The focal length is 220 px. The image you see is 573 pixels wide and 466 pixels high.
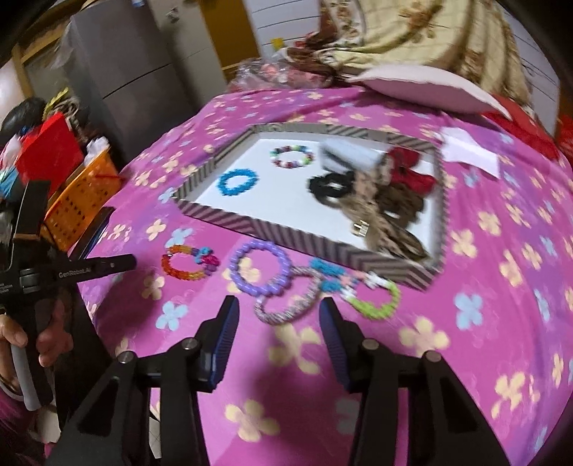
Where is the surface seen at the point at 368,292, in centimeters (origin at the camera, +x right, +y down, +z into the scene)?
(8.0, 4.1, 17.6)

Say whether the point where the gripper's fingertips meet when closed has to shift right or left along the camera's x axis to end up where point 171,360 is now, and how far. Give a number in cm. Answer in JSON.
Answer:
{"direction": "left", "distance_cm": 3.9}

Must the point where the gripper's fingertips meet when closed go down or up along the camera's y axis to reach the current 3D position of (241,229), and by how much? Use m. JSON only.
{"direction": "up", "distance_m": 0.055}

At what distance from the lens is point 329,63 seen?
2.112 feet

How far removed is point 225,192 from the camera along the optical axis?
30.9 cm

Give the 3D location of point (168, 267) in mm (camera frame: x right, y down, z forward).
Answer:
(-134, 28, 247)

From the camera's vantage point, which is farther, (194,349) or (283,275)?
(283,275)

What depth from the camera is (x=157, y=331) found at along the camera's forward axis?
19.9 cm

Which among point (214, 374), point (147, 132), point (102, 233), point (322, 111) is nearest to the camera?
point (214, 374)

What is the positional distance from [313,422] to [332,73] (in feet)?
3.388

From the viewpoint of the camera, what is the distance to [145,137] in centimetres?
104.8

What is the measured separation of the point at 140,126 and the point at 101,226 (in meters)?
1.000

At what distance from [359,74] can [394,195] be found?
0.775 meters

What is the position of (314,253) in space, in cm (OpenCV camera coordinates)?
(3.7, 0.8, 20.6)

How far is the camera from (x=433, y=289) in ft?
0.526

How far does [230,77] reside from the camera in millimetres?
1157

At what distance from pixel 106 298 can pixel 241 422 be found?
0.844 feet

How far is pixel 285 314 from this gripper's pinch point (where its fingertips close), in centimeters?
4.3

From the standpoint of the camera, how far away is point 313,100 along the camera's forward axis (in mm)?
529

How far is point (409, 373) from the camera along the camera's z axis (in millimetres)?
60

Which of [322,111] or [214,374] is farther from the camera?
[322,111]

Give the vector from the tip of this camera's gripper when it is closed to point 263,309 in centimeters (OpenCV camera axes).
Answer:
(-1.3, 2.1, 6.3)

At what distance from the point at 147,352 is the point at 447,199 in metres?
0.349

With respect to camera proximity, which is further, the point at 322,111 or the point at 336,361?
the point at 322,111

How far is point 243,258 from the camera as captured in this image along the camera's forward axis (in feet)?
0.768

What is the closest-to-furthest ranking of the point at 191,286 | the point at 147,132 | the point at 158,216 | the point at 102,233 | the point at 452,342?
1. the point at 452,342
2. the point at 191,286
3. the point at 158,216
4. the point at 102,233
5. the point at 147,132

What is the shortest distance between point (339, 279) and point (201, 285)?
14.2cm
